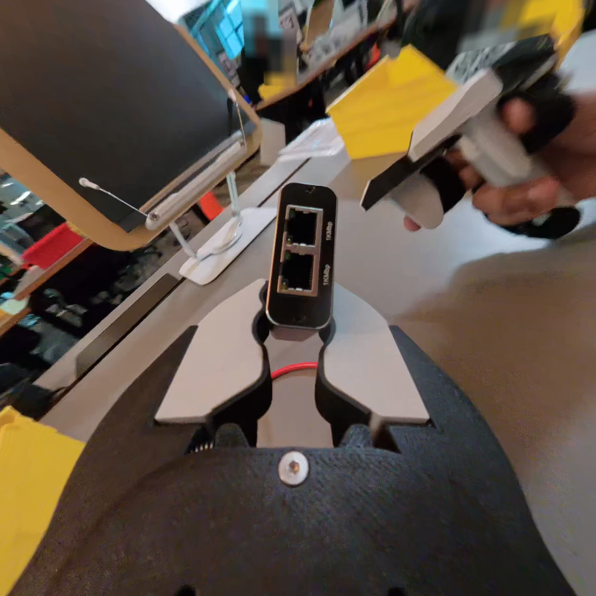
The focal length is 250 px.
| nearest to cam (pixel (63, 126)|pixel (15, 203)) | pixel (63, 126) |
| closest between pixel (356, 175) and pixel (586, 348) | pixel (586, 348) |
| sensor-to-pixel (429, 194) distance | 19.4 centimetres |
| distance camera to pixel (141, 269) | 316.1 centimetres |
